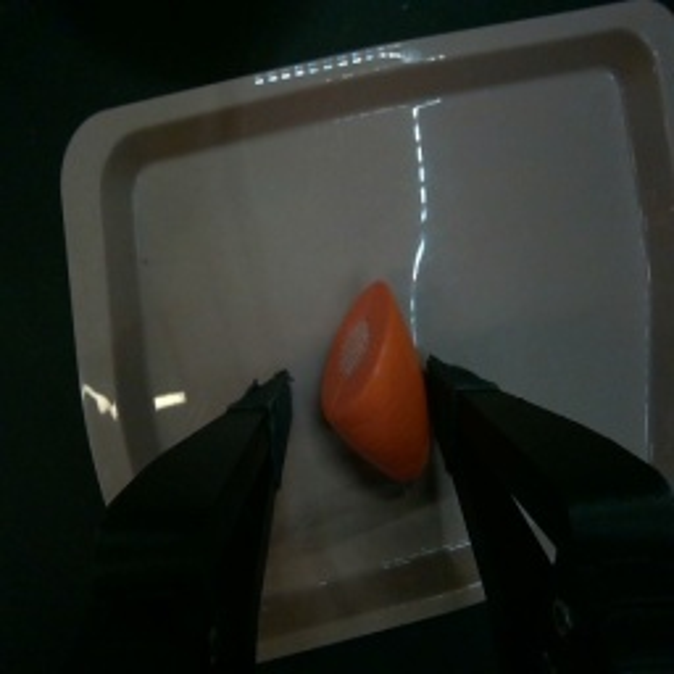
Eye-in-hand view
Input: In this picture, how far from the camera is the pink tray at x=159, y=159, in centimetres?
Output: 13.7 centimetres
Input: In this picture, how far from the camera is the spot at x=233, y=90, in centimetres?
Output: 13.3 centimetres
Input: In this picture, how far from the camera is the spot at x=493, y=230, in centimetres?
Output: 14.9 centimetres
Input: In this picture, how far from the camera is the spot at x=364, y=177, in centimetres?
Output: 14.4 centimetres
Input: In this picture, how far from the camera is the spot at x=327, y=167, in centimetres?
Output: 14.3 centimetres
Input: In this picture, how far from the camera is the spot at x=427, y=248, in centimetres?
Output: 14.7 centimetres
